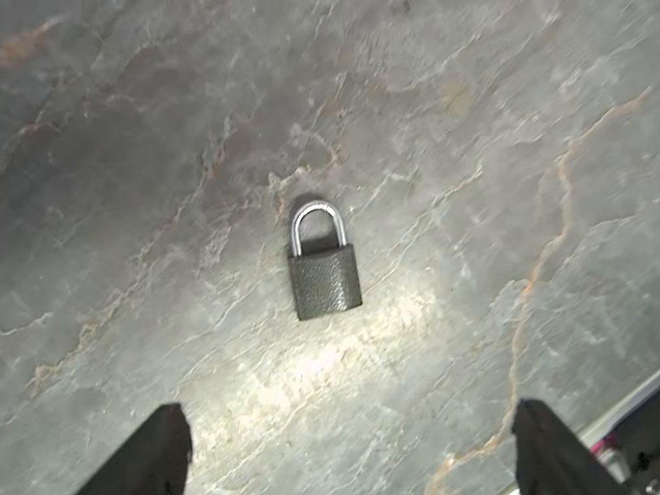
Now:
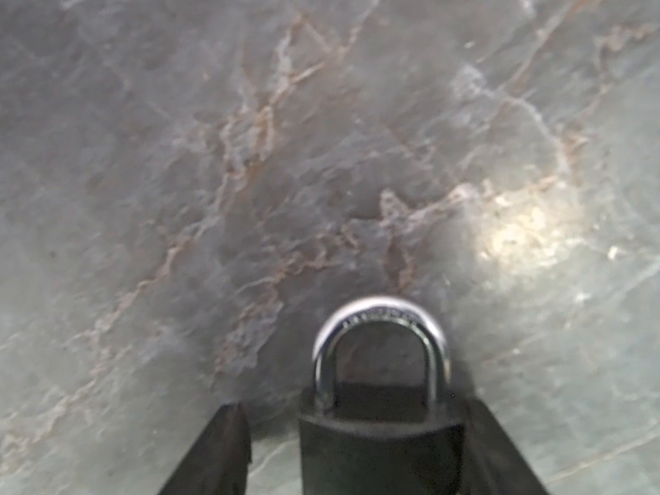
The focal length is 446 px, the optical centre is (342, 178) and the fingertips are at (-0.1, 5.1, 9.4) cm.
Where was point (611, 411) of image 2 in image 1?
[375, 259]
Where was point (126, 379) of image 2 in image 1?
[155, 278]
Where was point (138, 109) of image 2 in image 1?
[168, 147]
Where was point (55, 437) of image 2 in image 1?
[112, 321]
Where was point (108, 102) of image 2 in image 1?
[155, 145]
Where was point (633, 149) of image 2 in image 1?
[357, 150]
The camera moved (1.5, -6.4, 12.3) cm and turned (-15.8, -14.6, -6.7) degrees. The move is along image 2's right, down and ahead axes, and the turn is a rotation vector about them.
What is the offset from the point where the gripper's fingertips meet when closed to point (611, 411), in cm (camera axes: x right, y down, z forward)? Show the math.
Match in image 1: (375, 259)
Lens distortion: small
With the camera's turn undone = (375, 259) rotated by (15.8, 14.6, 6.7) degrees = (490, 146)
Disparity in y = 146 - 411 = -265 px
Pixels from centre = 146 - 178 = -32 px
Depth = (focal length * move down - pixels from centre * move ahead) / disparity = (446 * (-6.4) - (-32) * 12.3) / (-265) = (-2854.4 - (-393.6)) / (-265) = -2460.8 / (-265) = 9.3 cm
Right of the camera ≈ 5.6 cm
Down from the camera ≈ 4.5 cm
From the fingertips = (right, down, depth) - fingertips = (5.6, 4.5, 9.3) - (-0.1, 5.1, 9.4) = (5.7, -0.6, -0.1) cm
Between the fingers? no
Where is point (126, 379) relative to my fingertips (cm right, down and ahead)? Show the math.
Match in image 1: (155, 278)
Lens distortion: small
With the camera's turn undone = (155, 278) rotated by (15.8, 14.6, 6.7) degrees = (278, 136)
Disparity in y = 136 - 379 = -243 px
Pixels from centre = 136 - 178 = -42 px
Depth = (focal length * move down - pixels from centre * move ahead) / disparity = (446 * (-6.4) - (-42) * 12.3) / (-243) = (-2854.4 - (-516.6)) / (-243) = -2337.8 / (-243) = 9.6 cm
Right of the camera ≈ -4.7 cm
Down from the camera ≈ 4.0 cm
From the fingertips = (right, down, depth) - fingertips = (-4.7, 4.0, 9.6) - (-0.1, 5.1, 9.4) = (-4.6, -1.1, 0.2) cm
Between the fingers? maybe
